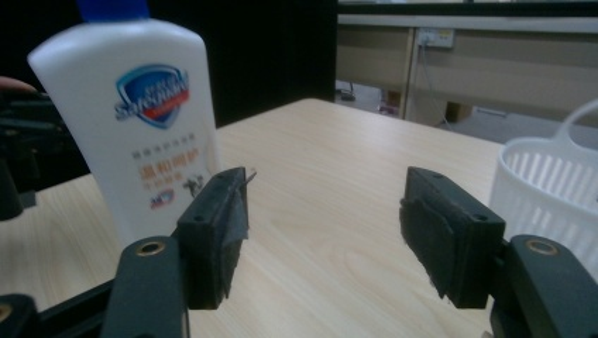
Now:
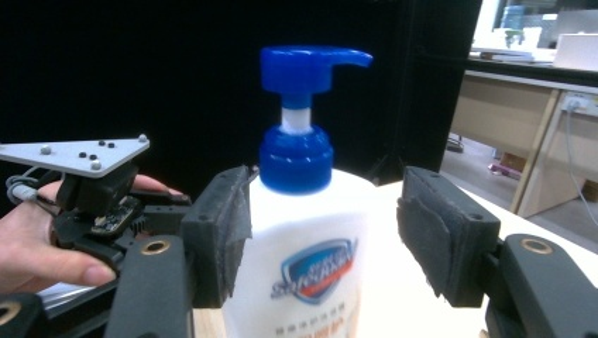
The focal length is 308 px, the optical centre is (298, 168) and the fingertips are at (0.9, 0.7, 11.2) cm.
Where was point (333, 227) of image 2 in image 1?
[156, 52]
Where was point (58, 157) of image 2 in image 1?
out of view
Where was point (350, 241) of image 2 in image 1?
[179, 71]
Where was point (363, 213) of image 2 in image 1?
[183, 44]
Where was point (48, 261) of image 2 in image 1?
out of view
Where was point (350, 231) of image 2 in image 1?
[175, 60]
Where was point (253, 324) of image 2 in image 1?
[108, 146]
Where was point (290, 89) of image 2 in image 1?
out of view
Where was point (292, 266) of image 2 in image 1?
[127, 86]
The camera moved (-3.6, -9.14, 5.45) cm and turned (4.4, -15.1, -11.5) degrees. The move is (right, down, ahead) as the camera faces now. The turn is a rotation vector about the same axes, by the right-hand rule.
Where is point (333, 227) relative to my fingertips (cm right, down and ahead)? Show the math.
Match in image 1: (156, 52)
Lens distortion: small
Without the rotation = (156, 52) rotated by (-4.4, 15.1, 11.5) degrees = (268, 70)
Parallax in y = 70 - 227 = -157 px
Pixels from centre = 70 - 168 = -98 px
Depth = (focal length · move down - pixels from centre · move ahead) / parallax = (308 · (-9.14) - (-98) · 5.45) / (-157) = (-2815.12 - (-534.1)) / (-157) = -2281.02 / (-157) = 14.5 cm
Right of the camera = (x - centre x) · depth / focal length = (333 - 298) · 14.5 / 308 = 1.6 cm
Down from the camera = (y - centre y) · depth / focal length = (227 - 168) · 14.5 / 308 = 2.8 cm
From the fingertips = (right, down, depth) - fingertips = (1.6, 2.8, 14.5) - (0.9, 0.7, 11.2) = (0.7, 2.1, 3.3) cm
Between the fingers? no
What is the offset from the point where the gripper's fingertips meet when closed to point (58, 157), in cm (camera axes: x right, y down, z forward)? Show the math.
Match in image 1: out of view, so can't triangulate
Depth by eye ≈ 20.2 cm
Right of the camera ≈ -15.9 cm
Down from the camera ≈ -0.8 cm
From the fingertips = (right, down, depth) - fingertips = (-15.9, -0.8, 20.2) - (0.9, 0.7, 11.2) = (-16.8, -1.5, 9.0) cm
Between the fingers? no
